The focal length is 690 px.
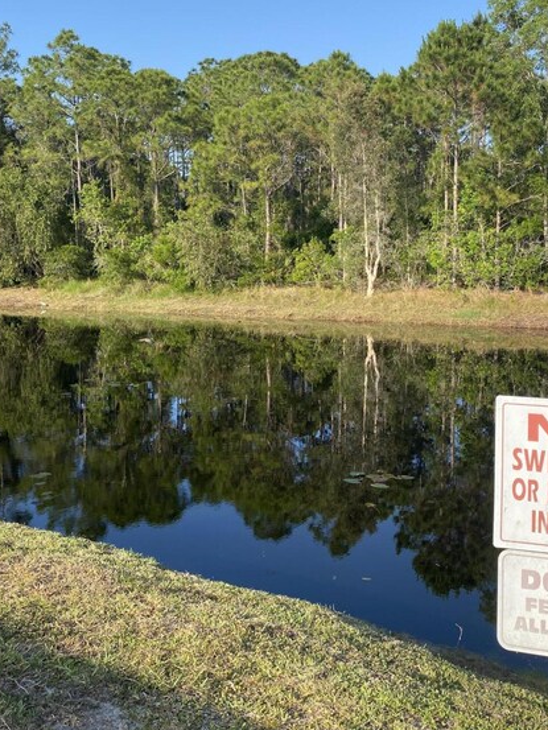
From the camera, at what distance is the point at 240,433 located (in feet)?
42.5

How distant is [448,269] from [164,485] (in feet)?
80.1

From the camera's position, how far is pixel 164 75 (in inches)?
1694

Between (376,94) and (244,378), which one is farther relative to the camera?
(376,94)

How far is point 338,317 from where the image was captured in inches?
1224

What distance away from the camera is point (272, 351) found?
899 inches

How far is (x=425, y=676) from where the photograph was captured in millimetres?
4176

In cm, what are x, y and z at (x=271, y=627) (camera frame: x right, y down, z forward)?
(-1, 173, 464)

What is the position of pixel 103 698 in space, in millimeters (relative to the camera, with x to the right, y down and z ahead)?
(-843, 1654, 3536)

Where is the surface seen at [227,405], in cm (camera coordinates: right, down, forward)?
(-101, 88, 1520)

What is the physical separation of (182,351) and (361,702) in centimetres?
2000

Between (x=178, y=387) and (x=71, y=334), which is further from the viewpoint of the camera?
(x=71, y=334)

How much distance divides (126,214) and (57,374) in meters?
24.9

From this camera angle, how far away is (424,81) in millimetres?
29178

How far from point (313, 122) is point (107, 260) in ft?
46.4

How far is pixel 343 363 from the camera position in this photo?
2063cm

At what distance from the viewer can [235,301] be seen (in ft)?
116

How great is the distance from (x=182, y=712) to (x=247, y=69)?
48491 mm

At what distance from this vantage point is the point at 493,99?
28.5 metres

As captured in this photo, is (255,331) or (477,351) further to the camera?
(255,331)

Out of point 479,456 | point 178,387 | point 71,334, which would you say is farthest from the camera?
point 71,334

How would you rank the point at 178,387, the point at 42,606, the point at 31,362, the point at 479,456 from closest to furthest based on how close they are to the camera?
1. the point at 42,606
2. the point at 479,456
3. the point at 178,387
4. the point at 31,362

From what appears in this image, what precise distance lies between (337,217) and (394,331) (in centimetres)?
1369
